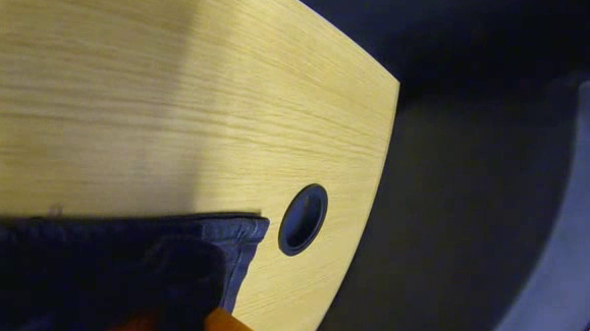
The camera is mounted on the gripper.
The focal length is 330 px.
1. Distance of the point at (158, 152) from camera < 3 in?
No.
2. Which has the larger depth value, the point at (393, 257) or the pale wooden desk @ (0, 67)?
The point at (393, 257).
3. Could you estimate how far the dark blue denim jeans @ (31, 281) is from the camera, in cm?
~7.9 cm.
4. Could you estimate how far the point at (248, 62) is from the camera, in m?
~0.144 m.
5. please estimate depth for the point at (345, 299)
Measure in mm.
~361 mm.
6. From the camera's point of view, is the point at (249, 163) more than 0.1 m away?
Yes.
